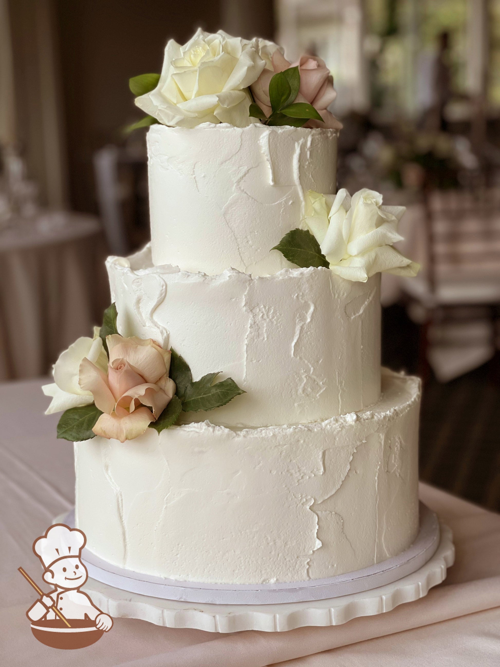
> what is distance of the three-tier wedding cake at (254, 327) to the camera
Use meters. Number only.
0.916
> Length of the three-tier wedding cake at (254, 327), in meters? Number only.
0.427
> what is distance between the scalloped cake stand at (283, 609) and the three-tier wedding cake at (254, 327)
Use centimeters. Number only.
21.6
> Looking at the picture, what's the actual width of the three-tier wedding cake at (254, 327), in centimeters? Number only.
25.0
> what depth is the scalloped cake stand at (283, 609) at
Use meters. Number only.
0.883
